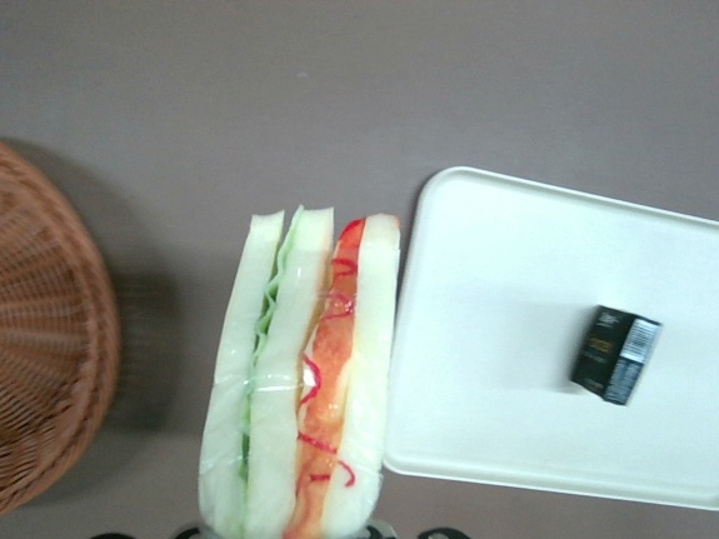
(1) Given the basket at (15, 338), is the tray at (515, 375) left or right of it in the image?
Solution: Right
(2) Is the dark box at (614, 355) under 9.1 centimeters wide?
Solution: Yes
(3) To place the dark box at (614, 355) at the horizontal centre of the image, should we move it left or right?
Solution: Left
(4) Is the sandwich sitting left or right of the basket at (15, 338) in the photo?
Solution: Right
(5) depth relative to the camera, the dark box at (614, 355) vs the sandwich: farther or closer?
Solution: Farther
